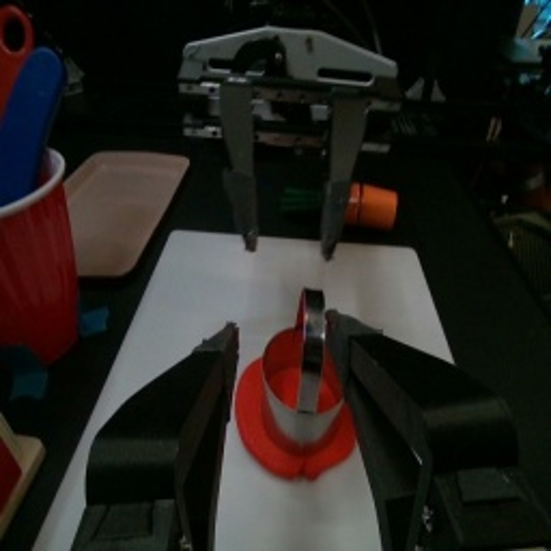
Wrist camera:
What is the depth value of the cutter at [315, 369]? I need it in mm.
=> 174 mm
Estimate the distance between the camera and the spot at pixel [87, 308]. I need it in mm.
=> 300 mm
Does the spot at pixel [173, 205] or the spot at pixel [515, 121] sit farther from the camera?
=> the spot at pixel [515, 121]
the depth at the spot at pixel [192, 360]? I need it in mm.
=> 107 mm
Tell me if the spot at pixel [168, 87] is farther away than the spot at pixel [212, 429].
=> yes
